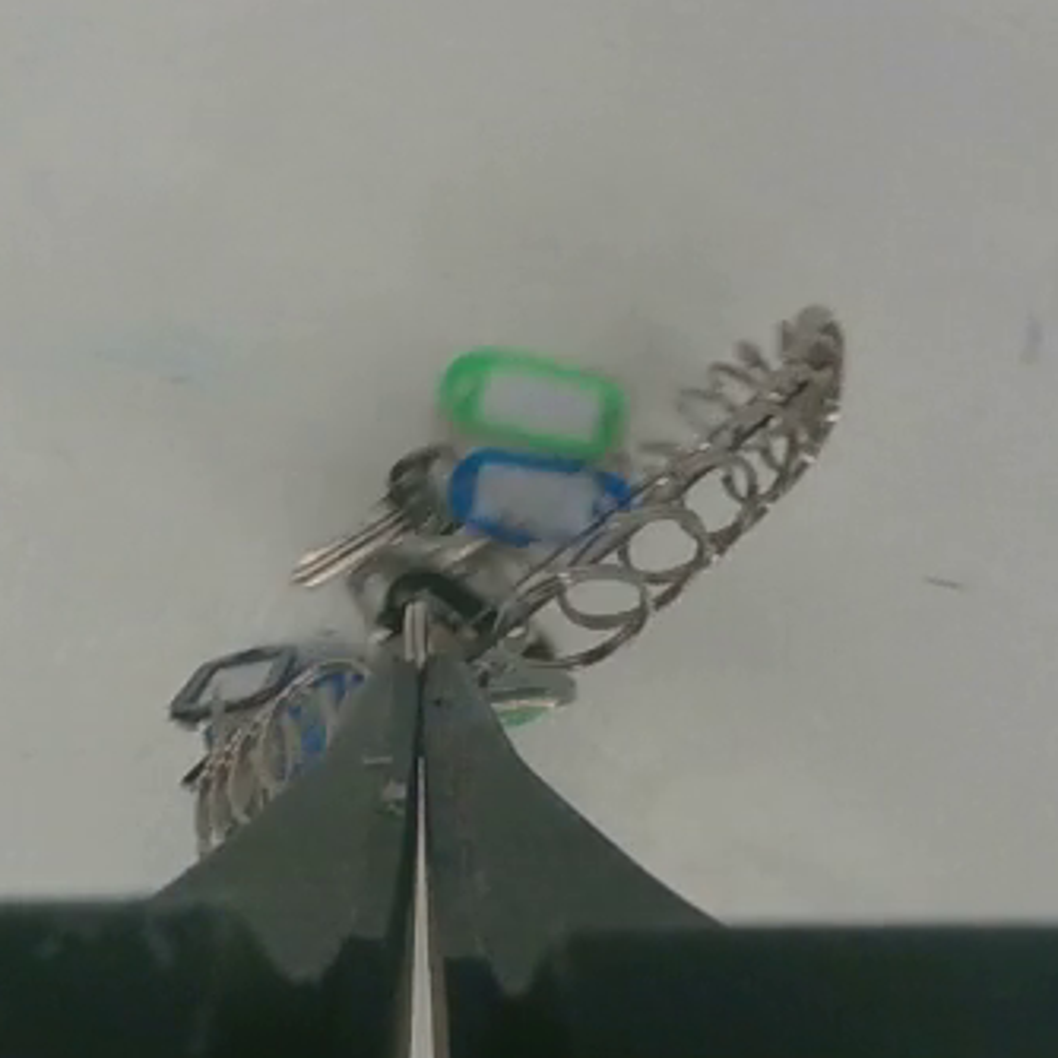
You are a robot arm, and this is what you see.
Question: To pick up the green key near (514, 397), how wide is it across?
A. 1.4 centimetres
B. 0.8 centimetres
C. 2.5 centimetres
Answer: C. 2.5 centimetres

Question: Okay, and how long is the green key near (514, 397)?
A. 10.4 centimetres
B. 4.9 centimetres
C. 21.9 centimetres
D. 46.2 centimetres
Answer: B. 4.9 centimetres

